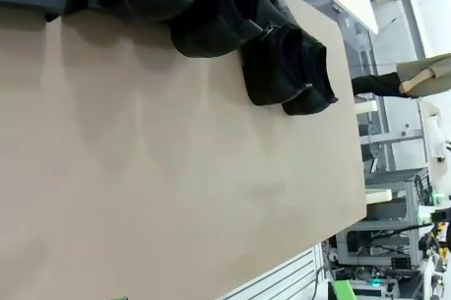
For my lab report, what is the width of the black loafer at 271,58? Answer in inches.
4.1 in
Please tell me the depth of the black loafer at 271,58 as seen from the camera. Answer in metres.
0.548 m
